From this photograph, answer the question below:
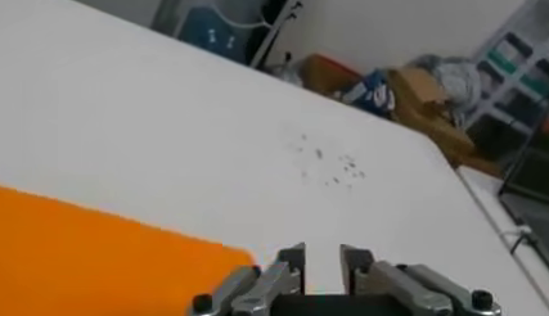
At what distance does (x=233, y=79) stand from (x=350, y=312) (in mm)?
427

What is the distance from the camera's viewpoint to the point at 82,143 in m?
0.348

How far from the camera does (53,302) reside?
25.0 centimetres

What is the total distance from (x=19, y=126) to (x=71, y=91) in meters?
0.066

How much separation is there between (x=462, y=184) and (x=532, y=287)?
0.648ft

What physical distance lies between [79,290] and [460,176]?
0.674 meters

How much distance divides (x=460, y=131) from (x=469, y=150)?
119 millimetres

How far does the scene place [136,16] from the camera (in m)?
1.483

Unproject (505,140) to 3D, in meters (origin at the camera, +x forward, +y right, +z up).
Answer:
(2.554, 1.455, 0.109)

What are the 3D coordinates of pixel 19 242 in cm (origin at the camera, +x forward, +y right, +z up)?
(26.5, -15.2, -5.1)

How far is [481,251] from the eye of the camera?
583 millimetres

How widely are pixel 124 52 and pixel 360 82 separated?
1.783m

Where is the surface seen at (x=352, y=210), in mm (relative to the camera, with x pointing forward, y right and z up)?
(486, 91, -60)

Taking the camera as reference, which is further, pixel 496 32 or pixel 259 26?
pixel 496 32

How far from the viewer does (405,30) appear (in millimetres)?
2175

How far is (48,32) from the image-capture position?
1.386ft

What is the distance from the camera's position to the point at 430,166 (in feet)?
2.298

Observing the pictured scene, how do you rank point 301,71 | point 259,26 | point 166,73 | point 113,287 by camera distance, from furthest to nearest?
point 301,71 > point 259,26 > point 166,73 > point 113,287

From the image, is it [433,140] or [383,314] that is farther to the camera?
[433,140]

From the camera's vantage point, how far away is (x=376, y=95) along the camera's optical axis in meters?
2.025

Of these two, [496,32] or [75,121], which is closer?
[75,121]

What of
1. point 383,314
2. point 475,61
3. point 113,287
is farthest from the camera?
point 475,61

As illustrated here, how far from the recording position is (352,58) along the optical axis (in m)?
2.226
